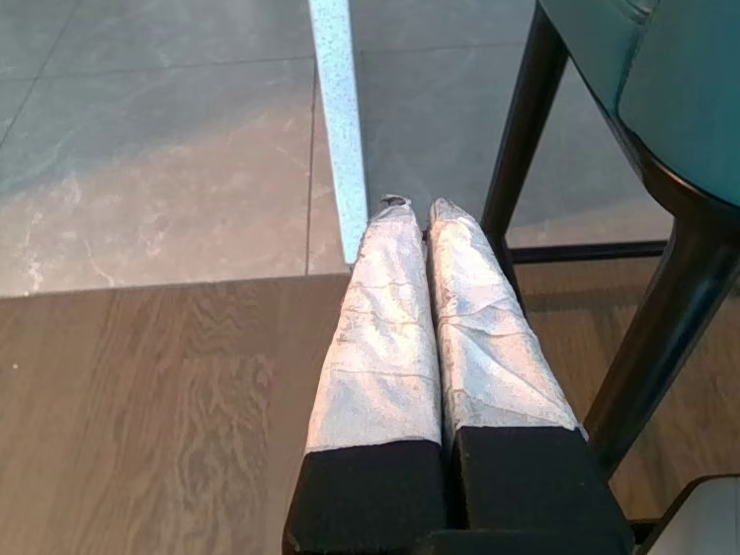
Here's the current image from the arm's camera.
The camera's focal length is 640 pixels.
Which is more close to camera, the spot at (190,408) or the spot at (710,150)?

the spot at (710,150)

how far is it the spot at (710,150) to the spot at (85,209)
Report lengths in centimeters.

106.5 cm

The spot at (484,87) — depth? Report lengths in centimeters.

128.2 cm

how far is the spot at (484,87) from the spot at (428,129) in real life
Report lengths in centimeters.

17.8 cm

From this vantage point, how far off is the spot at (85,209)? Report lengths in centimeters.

111.2 cm

